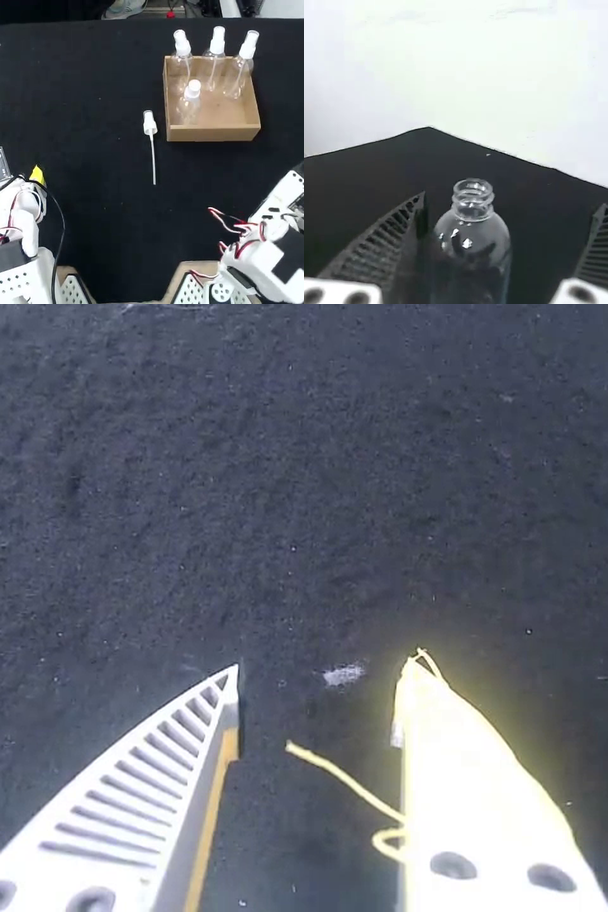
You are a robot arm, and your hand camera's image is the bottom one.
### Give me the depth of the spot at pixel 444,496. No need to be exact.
9 inches

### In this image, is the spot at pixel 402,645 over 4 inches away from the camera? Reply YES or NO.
YES

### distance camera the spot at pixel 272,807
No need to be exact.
7 inches

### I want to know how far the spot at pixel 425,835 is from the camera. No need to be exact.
3 inches

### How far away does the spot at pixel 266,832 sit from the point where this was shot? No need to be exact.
7 inches

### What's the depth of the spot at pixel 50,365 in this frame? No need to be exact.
9 inches

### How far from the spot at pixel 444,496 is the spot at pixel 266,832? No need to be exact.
5 inches

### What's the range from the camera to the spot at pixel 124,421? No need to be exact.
9 inches

